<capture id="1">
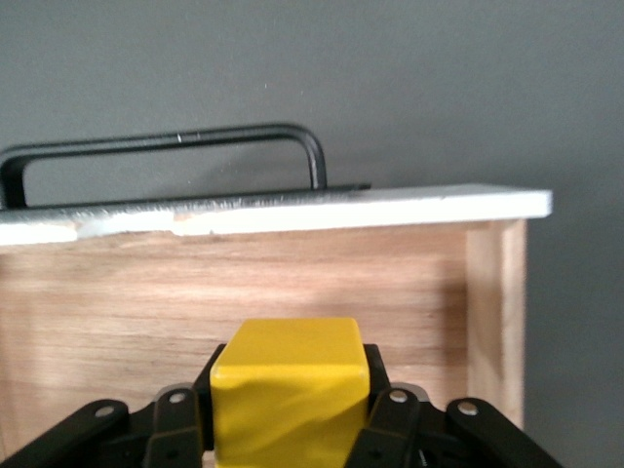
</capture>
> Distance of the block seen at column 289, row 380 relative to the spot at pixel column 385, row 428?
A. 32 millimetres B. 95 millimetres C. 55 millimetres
A
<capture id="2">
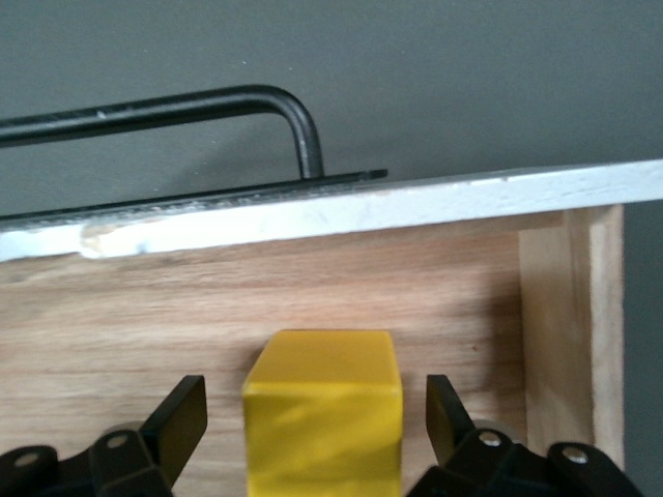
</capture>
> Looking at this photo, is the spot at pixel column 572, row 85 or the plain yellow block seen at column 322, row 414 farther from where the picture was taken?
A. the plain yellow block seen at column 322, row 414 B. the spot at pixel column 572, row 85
B
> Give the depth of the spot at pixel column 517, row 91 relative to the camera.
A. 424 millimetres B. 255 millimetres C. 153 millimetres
B
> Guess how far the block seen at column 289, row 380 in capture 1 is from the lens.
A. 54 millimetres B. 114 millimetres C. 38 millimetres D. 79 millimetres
B
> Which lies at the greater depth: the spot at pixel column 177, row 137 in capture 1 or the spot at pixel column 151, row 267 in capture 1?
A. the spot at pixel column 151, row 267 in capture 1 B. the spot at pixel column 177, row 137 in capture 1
A
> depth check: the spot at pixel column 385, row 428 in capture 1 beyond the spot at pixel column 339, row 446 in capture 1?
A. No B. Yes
A
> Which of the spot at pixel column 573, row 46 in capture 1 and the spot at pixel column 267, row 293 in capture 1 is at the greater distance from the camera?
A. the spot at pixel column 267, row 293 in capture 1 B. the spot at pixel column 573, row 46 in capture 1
B
